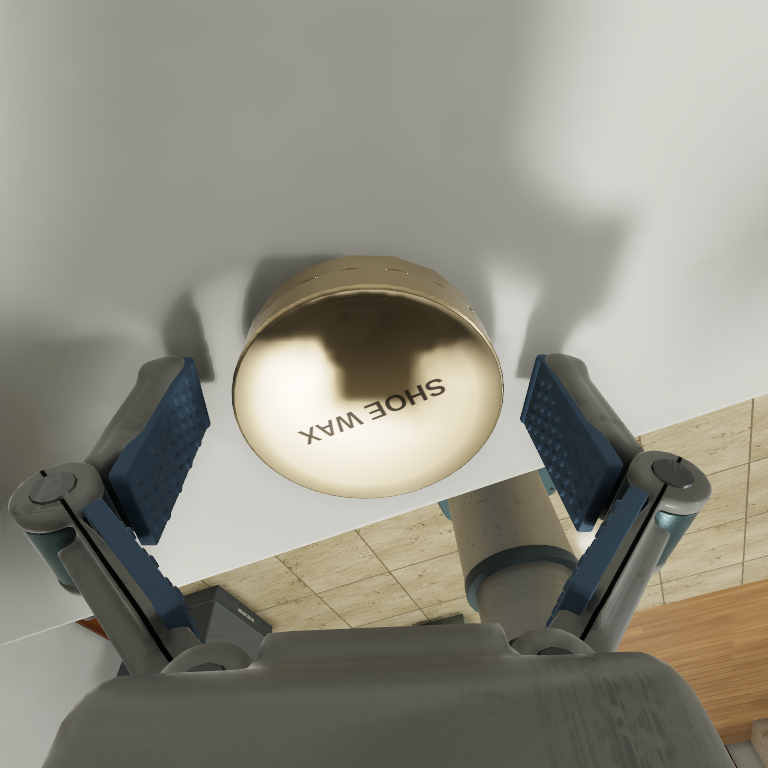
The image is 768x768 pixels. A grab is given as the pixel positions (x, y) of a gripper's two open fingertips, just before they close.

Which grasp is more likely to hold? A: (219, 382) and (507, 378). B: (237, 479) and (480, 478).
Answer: A

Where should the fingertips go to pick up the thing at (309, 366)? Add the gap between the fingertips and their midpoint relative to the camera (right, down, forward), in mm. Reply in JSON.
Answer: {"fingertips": [[218, 380], [509, 369]], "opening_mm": 90, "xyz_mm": [-6, -3, 141]}

